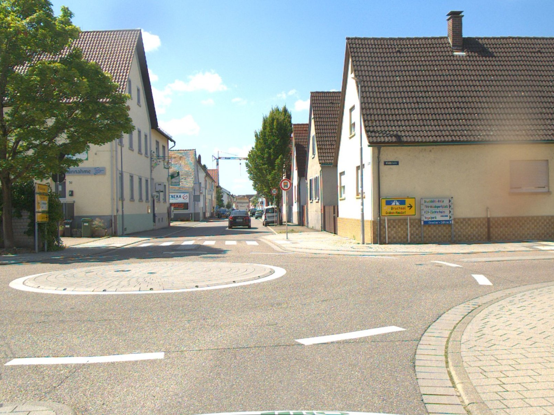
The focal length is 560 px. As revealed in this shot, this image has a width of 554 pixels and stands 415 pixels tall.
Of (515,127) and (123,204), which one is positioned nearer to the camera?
(515,127)

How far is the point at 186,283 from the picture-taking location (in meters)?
10.7

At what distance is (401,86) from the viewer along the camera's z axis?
24067mm

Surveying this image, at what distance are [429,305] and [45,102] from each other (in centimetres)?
1738

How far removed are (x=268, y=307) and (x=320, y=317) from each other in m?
1.01

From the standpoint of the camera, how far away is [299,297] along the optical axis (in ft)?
30.6

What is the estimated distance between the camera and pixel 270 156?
49.5 metres

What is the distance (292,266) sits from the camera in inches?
540

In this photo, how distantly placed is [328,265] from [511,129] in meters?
12.7

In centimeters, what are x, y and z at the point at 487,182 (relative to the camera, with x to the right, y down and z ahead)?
(844, -98, 2245)

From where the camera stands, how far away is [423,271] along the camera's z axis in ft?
41.5

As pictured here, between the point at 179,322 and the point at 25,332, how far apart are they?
6.36 ft

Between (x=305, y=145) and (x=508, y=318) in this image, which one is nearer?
(x=508, y=318)

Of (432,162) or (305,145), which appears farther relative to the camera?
(305,145)

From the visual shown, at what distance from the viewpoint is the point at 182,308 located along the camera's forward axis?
27.7 ft

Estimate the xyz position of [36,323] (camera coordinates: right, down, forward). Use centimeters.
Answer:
(-325, 150, 757)

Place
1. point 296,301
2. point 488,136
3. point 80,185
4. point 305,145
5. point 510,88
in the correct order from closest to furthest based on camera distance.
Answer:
point 296,301, point 488,136, point 510,88, point 80,185, point 305,145

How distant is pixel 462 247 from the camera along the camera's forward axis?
19747mm

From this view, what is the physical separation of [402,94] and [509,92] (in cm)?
475

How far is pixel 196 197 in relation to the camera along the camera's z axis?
2840 inches

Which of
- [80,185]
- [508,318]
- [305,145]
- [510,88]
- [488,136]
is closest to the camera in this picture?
[508,318]

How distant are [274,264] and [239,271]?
2.17 m

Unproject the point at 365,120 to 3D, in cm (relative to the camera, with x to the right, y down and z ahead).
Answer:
(359, -340, 2275)
